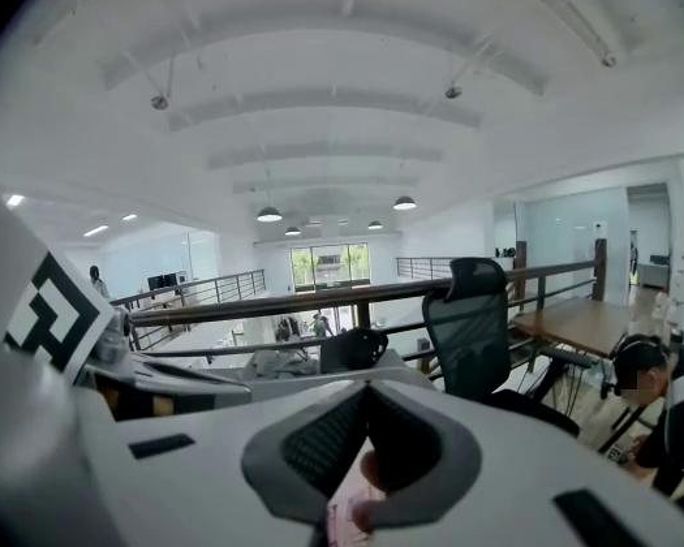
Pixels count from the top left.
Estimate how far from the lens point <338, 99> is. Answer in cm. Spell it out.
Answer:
Two hundred fifty-one centimetres
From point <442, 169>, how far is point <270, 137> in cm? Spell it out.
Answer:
Three hundred ninety-nine centimetres
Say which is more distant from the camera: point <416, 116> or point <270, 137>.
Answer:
Point <270, 137>
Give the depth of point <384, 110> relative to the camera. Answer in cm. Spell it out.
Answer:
Two hundred seventy centimetres
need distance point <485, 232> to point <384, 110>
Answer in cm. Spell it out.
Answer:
Three hundred seven centimetres
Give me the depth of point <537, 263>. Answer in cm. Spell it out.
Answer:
Three hundred seventeen centimetres
